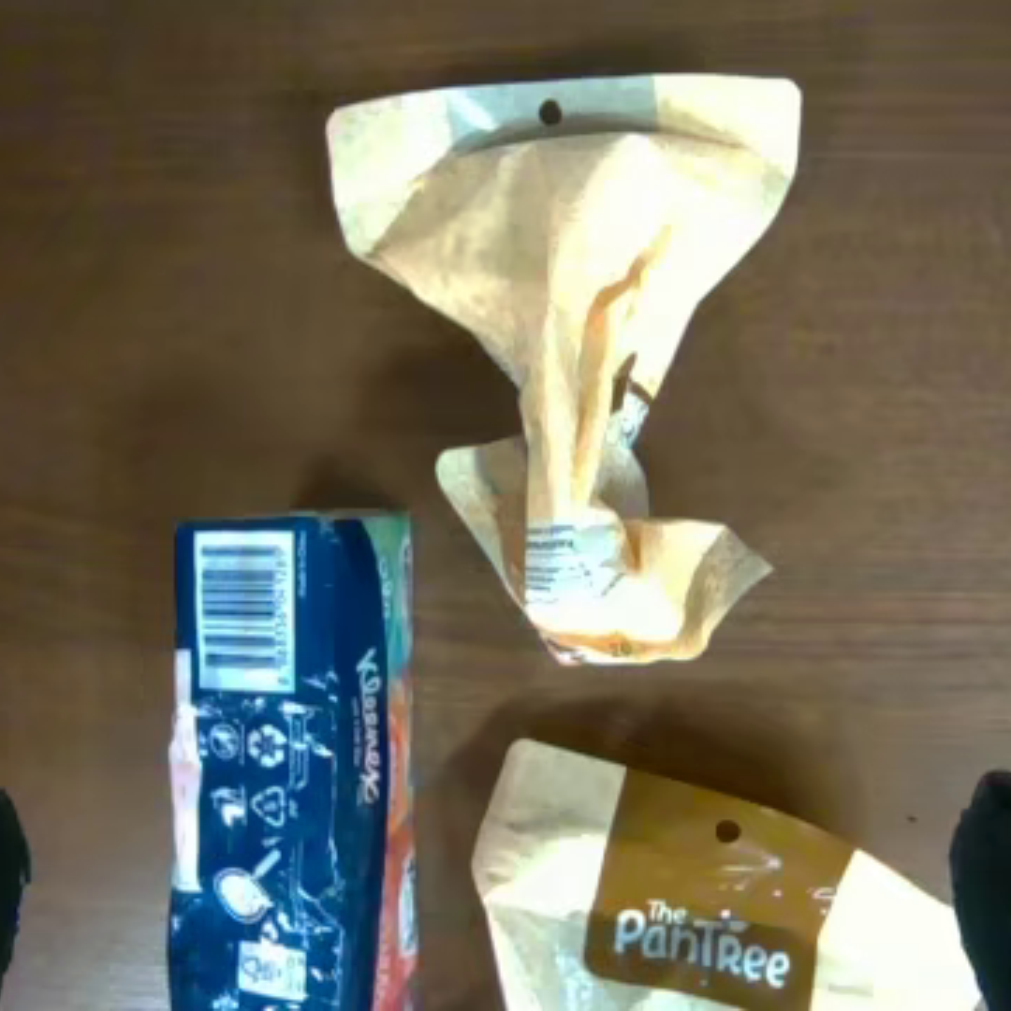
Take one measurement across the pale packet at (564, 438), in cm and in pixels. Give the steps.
Actual size ≈ 18.4 cm
Endpoints: (564, 82), (564, 661)
Apparent size = 661 - 82 = 579 px
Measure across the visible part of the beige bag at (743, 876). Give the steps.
Actual size ≈ 12.6 cm
Endpoints: (476, 876), (900, 876)
Apparent size = 900 - 476 = 424 px
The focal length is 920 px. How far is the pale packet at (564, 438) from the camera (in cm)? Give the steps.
Depth = focal length · actual size / apparent size = 920 · 18.4 / 579 = 29.2 cm
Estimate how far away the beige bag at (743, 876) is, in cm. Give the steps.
Depth = focal length · actual size / apparent size = 920 · 12.6 / 424 = 27.3 cm
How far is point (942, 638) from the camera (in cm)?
29.5
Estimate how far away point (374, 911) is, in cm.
27.6
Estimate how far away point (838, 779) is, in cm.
30.0
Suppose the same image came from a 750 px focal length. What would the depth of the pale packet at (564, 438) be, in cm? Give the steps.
Depth = focal length · actual size / apparent size = 750 · 18.4 / 579 = 23.8 cm
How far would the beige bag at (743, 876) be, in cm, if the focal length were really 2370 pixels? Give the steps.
Depth = focal length · actual size / apparent size = 2370 · 12.6 / 424 = 70.4 cm
